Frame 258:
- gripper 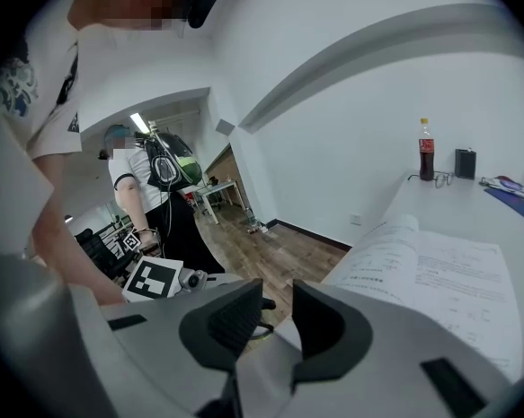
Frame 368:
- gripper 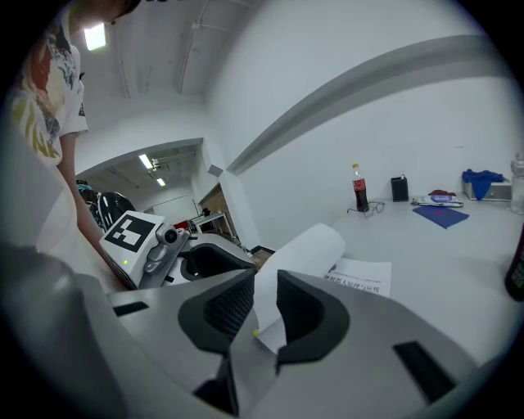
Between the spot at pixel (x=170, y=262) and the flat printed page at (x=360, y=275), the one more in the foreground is the spot at pixel (x=170, y=262).
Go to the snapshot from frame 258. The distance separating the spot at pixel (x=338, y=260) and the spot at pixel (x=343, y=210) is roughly 0.5 m.
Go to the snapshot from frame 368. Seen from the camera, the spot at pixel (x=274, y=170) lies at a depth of 1.3 m.
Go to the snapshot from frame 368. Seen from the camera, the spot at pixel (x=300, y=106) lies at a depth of 0.7 m.
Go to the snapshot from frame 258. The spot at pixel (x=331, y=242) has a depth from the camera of 1.2 m.
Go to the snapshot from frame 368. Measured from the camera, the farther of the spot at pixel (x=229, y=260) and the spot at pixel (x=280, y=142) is the spot at pixel (x=280, y=142).
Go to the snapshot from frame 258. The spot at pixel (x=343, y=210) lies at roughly 1.0 m from the camera.
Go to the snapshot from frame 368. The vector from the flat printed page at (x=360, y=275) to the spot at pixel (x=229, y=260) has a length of 0.3 m.
